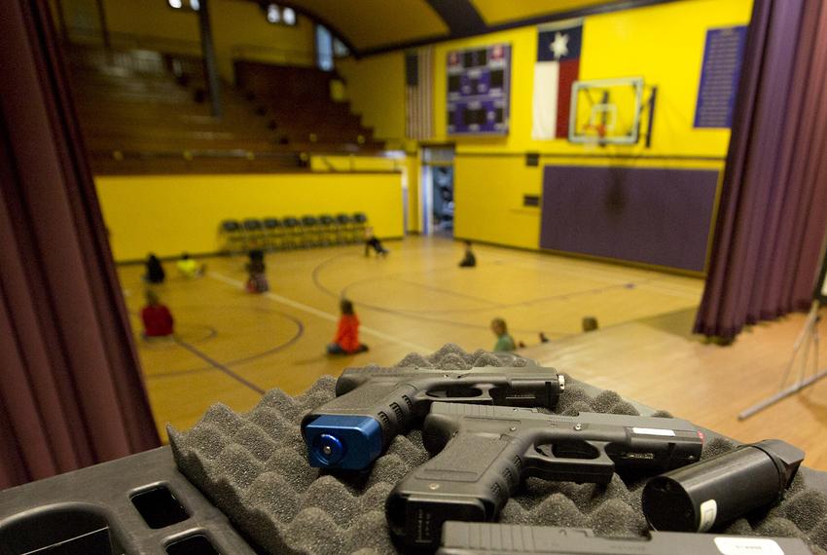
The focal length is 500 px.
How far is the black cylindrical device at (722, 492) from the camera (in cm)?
89.8
